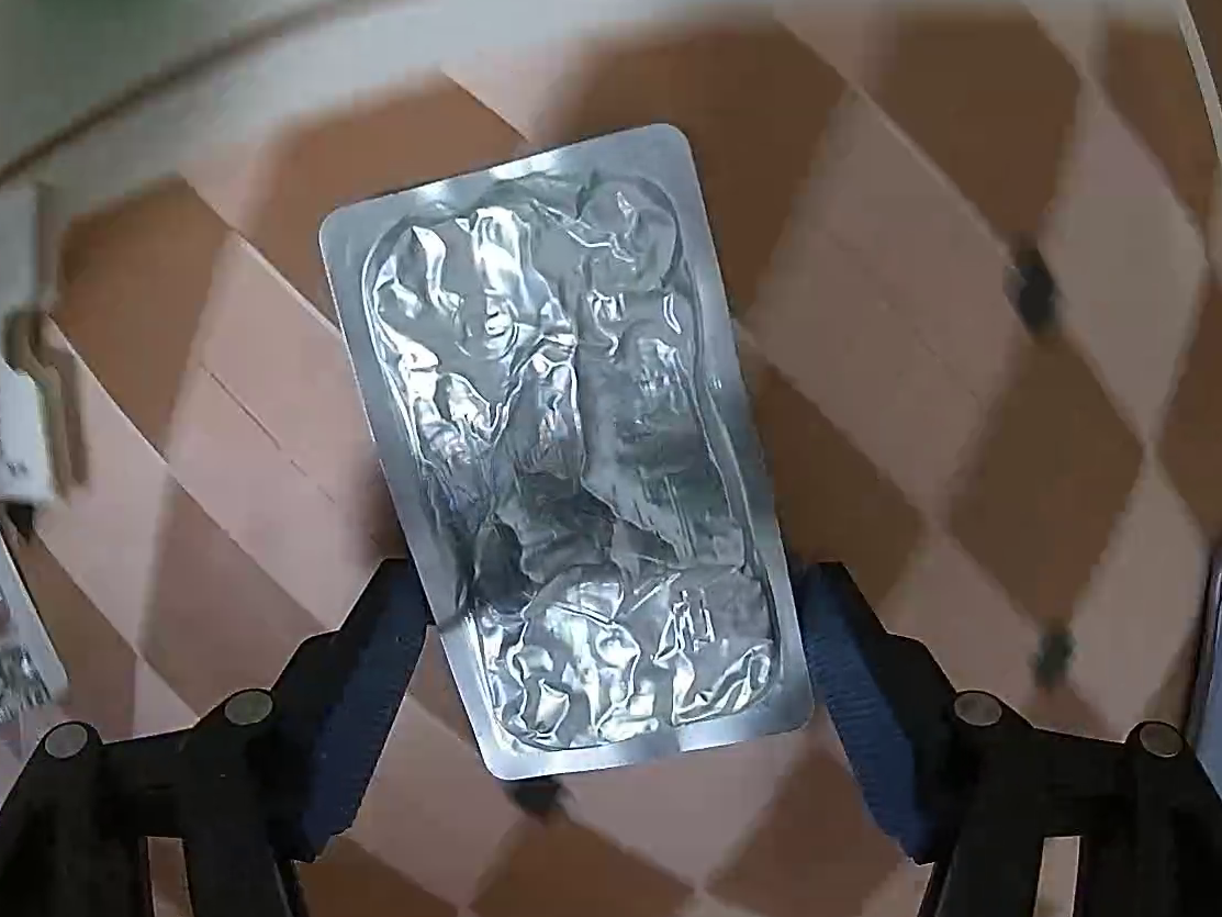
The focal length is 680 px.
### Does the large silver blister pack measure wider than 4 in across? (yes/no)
no

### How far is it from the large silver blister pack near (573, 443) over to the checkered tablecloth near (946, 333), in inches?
2.9

